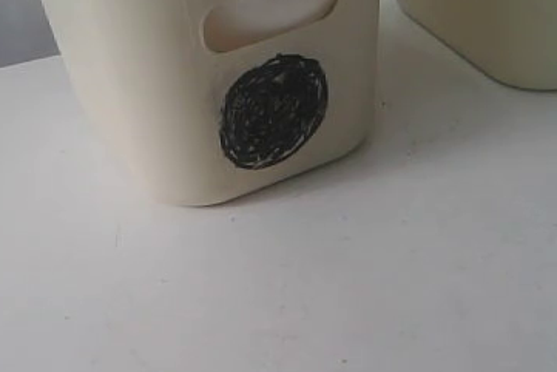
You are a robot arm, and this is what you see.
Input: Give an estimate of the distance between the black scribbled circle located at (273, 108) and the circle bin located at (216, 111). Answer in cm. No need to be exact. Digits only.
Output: 4
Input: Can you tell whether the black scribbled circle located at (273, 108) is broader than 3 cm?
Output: yes
